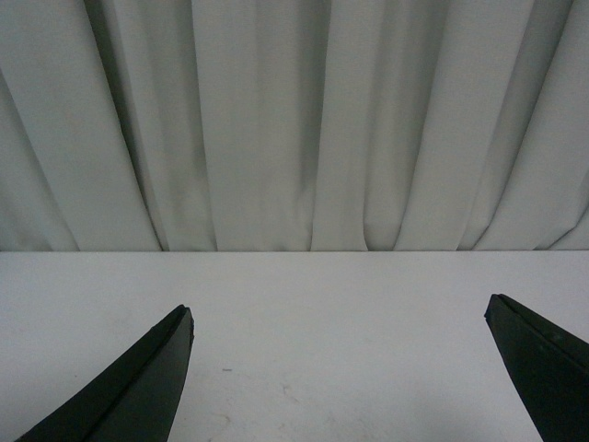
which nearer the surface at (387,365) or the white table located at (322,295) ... the surface at (387,365)
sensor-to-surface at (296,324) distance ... 449 mm
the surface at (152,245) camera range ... 567 mm
